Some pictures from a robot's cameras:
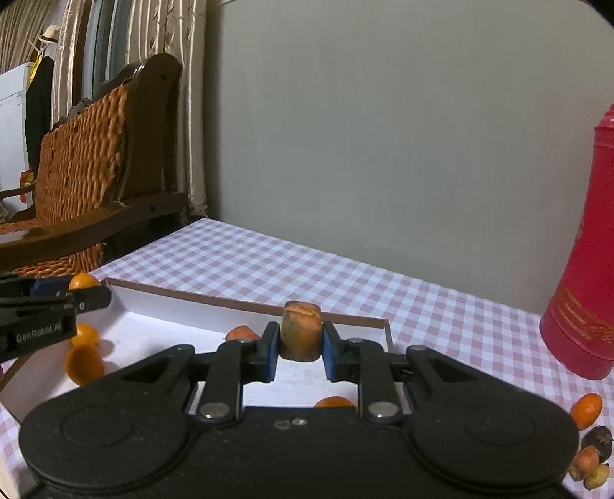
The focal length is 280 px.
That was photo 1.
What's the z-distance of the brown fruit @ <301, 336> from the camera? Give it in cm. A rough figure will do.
13cm, roughly.
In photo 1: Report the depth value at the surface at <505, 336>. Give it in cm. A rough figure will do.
Estimated at 29cm.
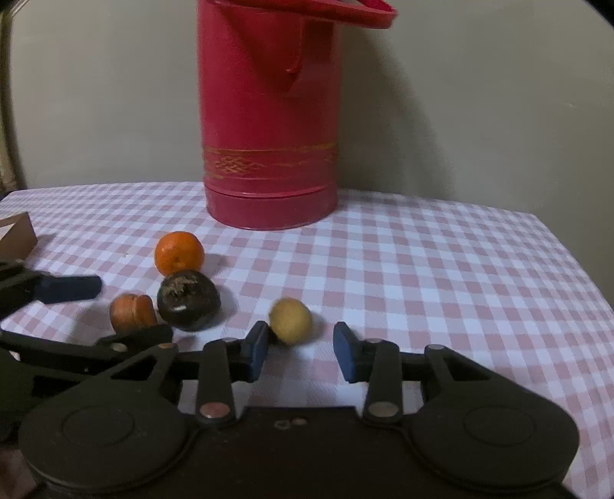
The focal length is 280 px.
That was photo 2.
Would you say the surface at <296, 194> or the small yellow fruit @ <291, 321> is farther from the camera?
My answer is the surface at <296, 194>.
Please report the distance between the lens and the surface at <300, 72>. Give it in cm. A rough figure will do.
It's 18cm away.
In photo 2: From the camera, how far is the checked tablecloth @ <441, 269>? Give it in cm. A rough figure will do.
Approximately 23cm.
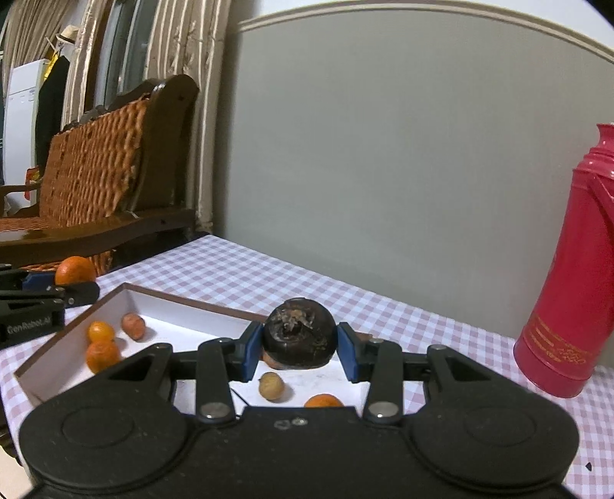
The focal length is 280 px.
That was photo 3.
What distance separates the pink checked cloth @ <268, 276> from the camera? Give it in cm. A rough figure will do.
Somewhere near 51cm.
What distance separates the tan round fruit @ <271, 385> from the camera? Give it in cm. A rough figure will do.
The tan round fruit @ <271, 385> sits about 25cm away.
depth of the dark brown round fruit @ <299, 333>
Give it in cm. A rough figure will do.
About 13cm.
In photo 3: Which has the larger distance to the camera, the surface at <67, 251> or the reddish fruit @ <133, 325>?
Farther: the surface at <67, 251>
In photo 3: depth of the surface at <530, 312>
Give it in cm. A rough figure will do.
Approximately 37cm.
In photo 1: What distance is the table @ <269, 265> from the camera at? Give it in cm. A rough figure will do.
About 44cm.
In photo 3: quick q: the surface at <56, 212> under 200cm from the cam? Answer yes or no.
yes
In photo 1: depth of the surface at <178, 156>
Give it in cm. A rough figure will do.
59cm from the camera.
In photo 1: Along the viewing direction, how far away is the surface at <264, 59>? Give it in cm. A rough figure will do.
Estimated at 46cm.
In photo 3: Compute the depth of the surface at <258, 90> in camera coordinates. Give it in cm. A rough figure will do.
56cm, roughly.
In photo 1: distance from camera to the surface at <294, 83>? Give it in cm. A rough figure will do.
45cm or so.
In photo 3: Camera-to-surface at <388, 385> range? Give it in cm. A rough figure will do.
It's about 7cm away.
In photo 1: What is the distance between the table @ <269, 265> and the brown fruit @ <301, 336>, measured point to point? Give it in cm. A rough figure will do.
Approximately 32cm.
